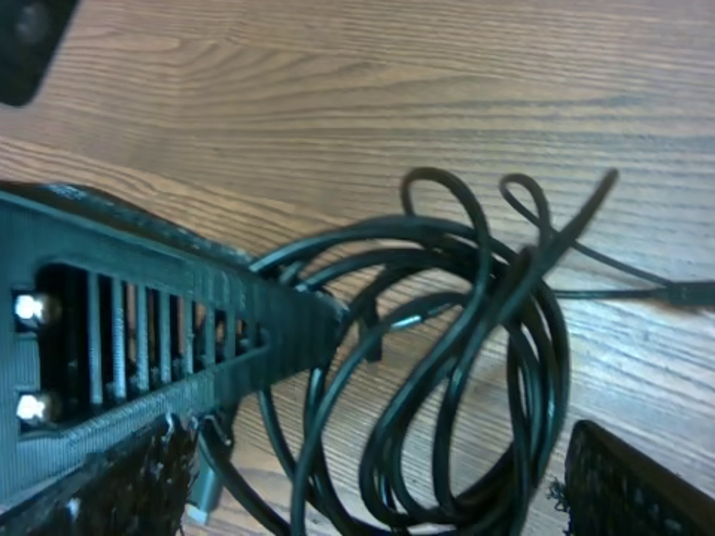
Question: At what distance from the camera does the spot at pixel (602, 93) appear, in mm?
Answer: The spot at pixel (602, 93) appears at a camera distance of 290 mm.

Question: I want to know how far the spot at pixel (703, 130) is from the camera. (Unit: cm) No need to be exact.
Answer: The depth of the spot at pixel (703, 130) is 27 cm.

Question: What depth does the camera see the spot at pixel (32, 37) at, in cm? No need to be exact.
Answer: In this image, the depth of the spot at pixel (32, 37) is roughly 12 cm.

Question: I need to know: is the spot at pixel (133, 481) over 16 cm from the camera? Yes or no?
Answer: no

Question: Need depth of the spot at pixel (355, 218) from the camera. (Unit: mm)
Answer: The z-distance from the camera to the spot at pixel (355, 218) is 332 mm.

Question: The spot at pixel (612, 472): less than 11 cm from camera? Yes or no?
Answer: yes

